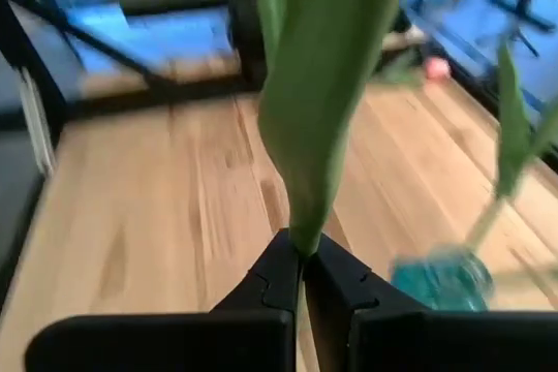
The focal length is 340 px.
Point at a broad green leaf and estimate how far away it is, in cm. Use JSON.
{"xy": [516, 127], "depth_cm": 20.8}
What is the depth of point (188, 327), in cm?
3.5
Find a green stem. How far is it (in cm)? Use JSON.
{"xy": [481, 227], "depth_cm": 41.4}
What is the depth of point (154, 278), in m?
0.393
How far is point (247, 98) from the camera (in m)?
0.634
